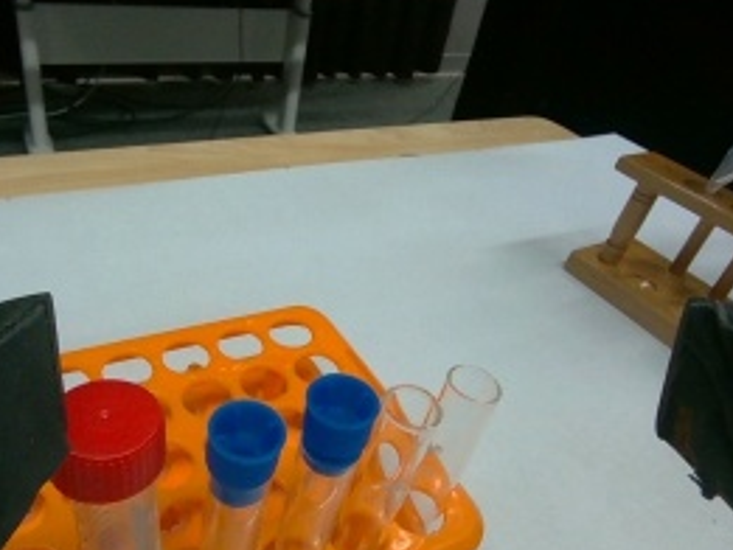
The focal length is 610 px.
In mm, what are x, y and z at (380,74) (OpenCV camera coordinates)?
(52, -847, 2625)

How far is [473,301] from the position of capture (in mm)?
382

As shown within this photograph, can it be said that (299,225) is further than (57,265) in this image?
Yes

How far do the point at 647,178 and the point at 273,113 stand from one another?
5.972 feet

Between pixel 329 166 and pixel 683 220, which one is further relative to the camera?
pixel 683 220

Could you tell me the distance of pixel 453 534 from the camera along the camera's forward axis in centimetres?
19.1

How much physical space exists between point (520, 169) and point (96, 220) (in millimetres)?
368

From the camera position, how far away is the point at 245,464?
117 mm

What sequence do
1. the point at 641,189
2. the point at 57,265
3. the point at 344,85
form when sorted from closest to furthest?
1. the point at 57,265
2. the point at 641,189
3. the point at 344,85

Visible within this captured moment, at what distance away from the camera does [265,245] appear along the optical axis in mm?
384

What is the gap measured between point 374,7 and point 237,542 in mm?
2528

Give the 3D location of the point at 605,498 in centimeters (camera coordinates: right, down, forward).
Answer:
(10.5, 10.0, 27.9)

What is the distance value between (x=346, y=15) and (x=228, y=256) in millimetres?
2230

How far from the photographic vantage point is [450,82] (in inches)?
110.64

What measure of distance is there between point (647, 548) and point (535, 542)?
0.164 ft

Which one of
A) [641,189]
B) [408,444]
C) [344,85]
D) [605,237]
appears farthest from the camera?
[344,85]

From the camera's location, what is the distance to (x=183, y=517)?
0.181 metres

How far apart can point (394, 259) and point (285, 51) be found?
5.283 feet

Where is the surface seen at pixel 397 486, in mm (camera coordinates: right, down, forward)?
(8, 56, 161)

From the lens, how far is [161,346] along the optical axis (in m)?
0.229

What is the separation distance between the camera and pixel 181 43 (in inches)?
67.15

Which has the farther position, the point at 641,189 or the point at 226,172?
the point at 226,172

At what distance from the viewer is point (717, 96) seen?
1139 mm
